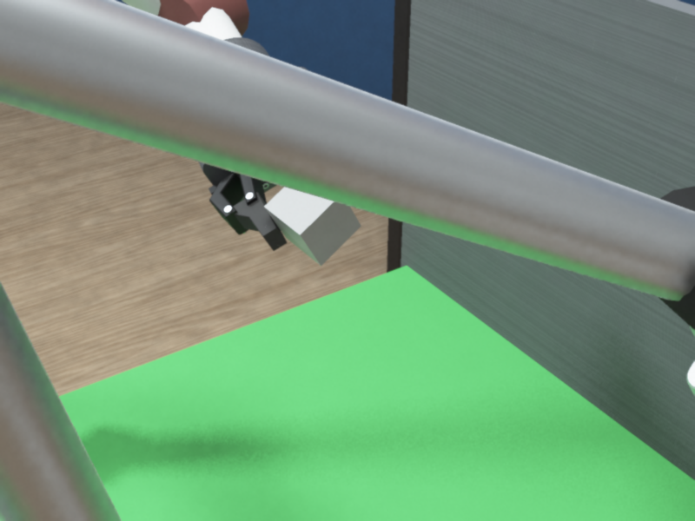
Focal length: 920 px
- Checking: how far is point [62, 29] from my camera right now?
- 319 millimeters.
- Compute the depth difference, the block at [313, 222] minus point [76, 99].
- The block at [313, 222] is farther by 186 millimeters.
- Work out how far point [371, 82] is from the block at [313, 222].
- ~2923 millimeters
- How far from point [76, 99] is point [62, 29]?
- Estimated: 25 millimeters.
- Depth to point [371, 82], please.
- Close to 3368 millimeters.
